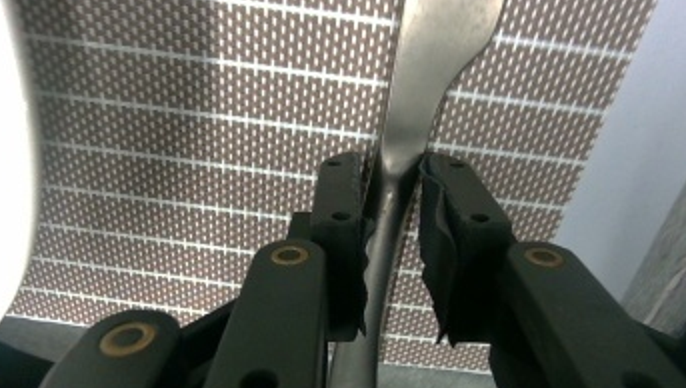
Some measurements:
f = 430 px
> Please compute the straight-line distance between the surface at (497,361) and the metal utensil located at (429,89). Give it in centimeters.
5.8cm
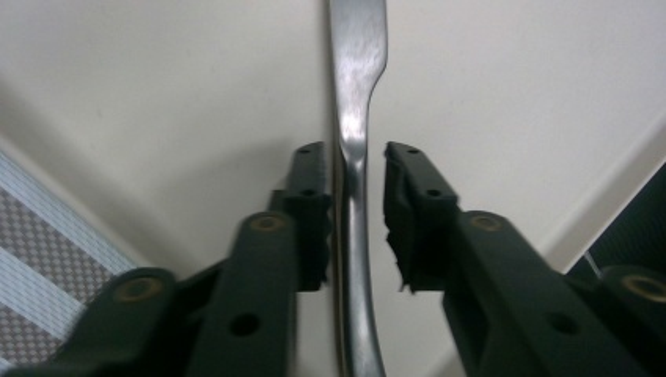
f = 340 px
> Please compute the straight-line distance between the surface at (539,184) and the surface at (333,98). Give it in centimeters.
11.4cm
